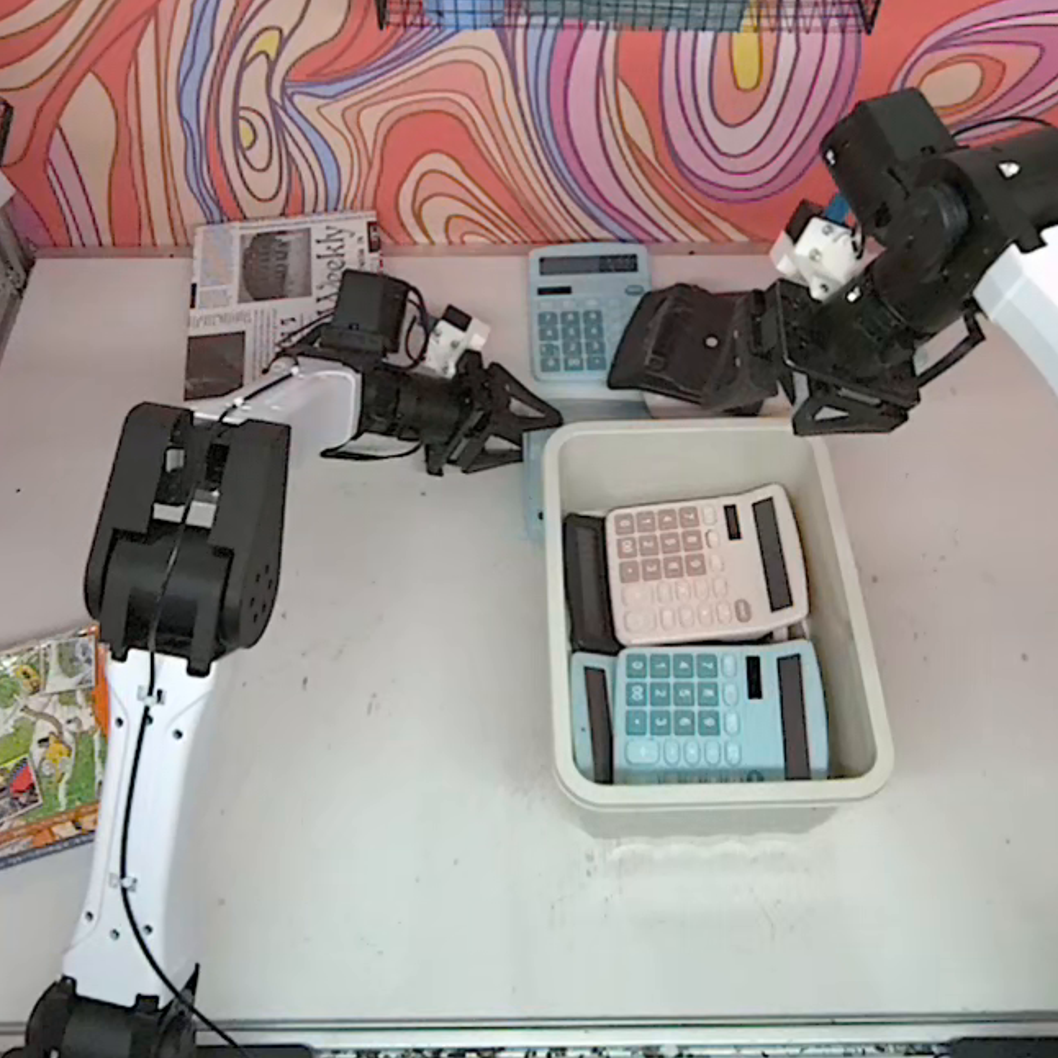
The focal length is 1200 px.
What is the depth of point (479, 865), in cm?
84.7
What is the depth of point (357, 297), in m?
0.945
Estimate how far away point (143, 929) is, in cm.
64.9
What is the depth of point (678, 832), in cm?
85.5
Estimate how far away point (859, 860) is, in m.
0.855
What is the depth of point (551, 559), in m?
0.844
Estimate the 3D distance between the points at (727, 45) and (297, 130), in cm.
41.4
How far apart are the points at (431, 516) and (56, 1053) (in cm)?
47.5
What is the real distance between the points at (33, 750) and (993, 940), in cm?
68.0
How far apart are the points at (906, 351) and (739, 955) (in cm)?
43.7
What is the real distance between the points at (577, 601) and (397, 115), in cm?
50.3
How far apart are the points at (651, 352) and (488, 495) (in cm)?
19.3
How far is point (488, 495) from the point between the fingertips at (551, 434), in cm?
7.6
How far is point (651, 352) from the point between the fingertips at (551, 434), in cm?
11.7
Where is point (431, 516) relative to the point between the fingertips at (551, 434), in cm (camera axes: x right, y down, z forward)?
-10.2, 6.8, -2.7
